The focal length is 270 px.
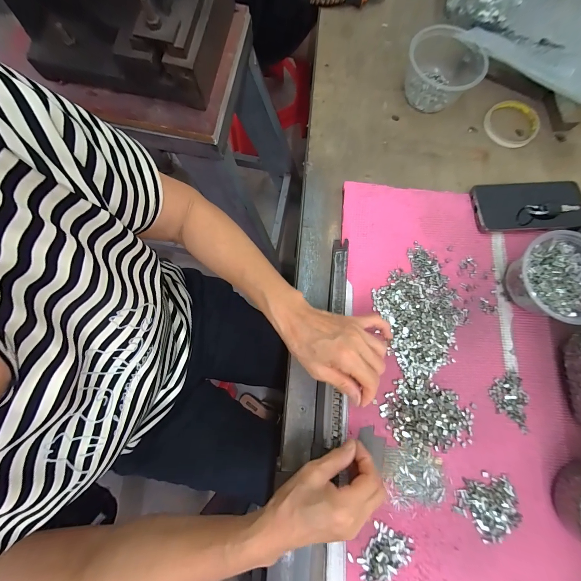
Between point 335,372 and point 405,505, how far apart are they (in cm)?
18.9

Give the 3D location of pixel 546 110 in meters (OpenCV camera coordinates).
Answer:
(0.423, -0.298, 0.452)

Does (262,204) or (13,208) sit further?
(262,204)

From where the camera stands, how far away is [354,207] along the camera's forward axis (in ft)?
1.310

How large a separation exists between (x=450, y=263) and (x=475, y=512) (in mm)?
308

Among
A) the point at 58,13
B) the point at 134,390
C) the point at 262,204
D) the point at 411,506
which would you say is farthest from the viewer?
the point at 262,204

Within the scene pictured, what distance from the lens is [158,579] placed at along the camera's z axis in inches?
10.12

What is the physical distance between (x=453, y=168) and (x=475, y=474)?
0.432m

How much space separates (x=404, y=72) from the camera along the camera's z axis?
1.490 feet

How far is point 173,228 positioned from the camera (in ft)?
1.066

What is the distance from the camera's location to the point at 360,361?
0.280 metres

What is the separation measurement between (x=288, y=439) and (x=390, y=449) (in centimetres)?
12.7

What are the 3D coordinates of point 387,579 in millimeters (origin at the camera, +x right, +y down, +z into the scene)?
(108, 323, 306)

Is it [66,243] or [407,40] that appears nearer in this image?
[66,243]

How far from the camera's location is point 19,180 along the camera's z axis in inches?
6.69

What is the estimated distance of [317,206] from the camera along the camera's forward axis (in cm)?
41.5

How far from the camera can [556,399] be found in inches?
14.00

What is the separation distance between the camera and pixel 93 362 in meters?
0.249

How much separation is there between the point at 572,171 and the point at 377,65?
36.0 centimetres

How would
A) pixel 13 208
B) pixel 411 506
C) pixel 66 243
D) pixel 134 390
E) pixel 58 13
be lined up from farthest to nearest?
pixel 58 13
pixel 411 506
pixel 134 390
pixel 66 243
pixel 13 208

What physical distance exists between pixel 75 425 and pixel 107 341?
0.243 feet

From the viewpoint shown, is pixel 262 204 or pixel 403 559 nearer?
pixel 403 559

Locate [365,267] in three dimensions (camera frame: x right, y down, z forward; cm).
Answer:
(10.6, -3.2, 38.4)
